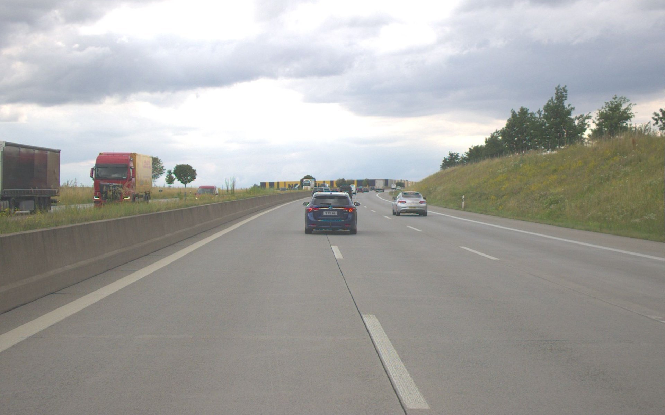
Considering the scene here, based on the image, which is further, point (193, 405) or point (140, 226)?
point (140, 226)

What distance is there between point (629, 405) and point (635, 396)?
39cm

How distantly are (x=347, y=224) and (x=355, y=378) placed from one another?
28.5 m

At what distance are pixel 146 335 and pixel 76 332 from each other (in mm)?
746

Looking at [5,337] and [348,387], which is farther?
[5,337]

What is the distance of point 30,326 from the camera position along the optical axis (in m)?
12.9

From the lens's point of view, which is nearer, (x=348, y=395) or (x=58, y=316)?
(x=348, y=395)

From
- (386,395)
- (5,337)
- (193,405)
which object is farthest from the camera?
(5,337)

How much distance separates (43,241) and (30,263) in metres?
1.00

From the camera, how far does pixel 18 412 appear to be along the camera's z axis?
8.01m

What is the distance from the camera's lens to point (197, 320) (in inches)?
544

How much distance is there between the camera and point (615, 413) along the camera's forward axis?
823cm

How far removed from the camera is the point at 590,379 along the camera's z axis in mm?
9706

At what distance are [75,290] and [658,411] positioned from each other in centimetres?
1090

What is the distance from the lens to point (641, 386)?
30.8 feet

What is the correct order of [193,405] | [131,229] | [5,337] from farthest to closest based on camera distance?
[131,229] > [5,337] > [193,405]

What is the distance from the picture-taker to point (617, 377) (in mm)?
9863

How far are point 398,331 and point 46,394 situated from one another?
4969 millimetres

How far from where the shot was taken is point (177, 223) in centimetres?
3210

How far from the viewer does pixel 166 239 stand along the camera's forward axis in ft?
95.2

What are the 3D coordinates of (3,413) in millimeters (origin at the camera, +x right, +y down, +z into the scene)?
(-2221, 1419, 8062)

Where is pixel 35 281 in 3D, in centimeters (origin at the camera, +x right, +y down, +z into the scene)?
(-387, 102, 1559)

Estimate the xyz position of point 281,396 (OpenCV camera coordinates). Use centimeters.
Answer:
(-36, 142, 873)
